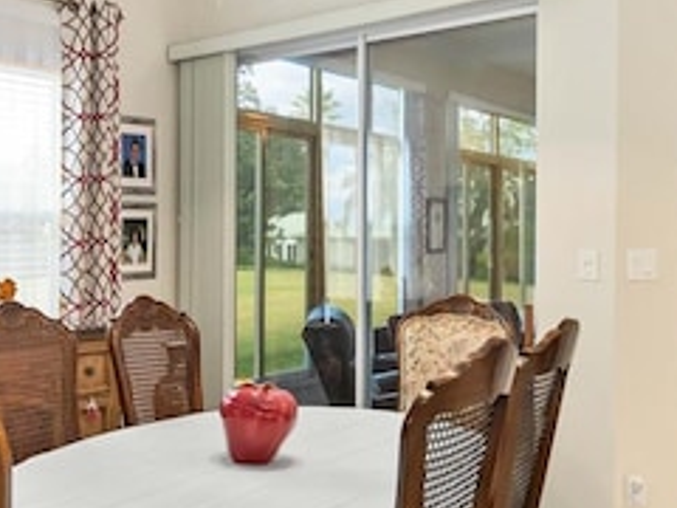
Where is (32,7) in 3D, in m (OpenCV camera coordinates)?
(-1.41, -1.14, 3.98)

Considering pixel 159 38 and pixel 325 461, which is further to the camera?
pixel 159 38

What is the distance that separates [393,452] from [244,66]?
2.91 m

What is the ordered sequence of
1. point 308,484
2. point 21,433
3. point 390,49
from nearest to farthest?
point 308,484, point 21,433, point 390,49

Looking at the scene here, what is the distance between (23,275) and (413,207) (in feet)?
6.03

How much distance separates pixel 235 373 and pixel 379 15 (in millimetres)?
1918

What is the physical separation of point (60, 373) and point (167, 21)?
2696 millimetres

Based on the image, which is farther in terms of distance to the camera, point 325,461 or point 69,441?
point 69,441

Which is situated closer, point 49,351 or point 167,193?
point 49,351

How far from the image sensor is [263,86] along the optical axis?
4710 millimetres

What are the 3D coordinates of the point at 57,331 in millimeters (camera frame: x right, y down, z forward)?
(-869, 239, 2644)

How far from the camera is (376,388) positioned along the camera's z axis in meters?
4.39

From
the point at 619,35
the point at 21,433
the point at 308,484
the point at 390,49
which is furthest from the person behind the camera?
the point at 390,49

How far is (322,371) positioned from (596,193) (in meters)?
1.55

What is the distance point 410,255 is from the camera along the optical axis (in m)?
4.30

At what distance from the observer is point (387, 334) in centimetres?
438

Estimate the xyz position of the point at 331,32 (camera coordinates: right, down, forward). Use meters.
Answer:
(-0.06, -1.04, 4.33)

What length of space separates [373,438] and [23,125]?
2.38m

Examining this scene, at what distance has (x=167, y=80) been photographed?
478cm

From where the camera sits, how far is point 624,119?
3.68m

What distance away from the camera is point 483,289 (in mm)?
4121

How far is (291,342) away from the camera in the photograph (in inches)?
182

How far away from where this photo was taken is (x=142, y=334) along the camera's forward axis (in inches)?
112
